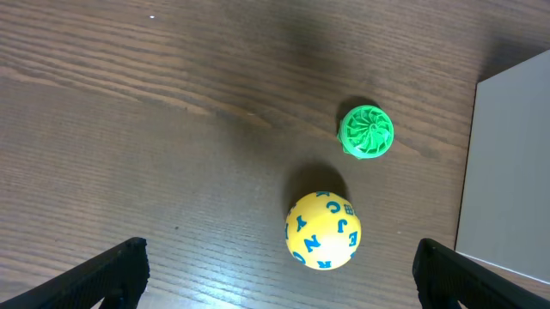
In a y-up frame laid over the photo, is the y component of the offset vector from the ball toward the green toy negative or positive?
=> positive
With y pointing up, when moving the mouse from the ball to the green toy, is the vertical offset positive or negative?
=> positive
Which side of the image centre has room free of the green toy, right or left?
=> left
If the gripper sweeps from the far right of the camera view to the far left, does it pass the green toy before or after passing its current position?
=> before
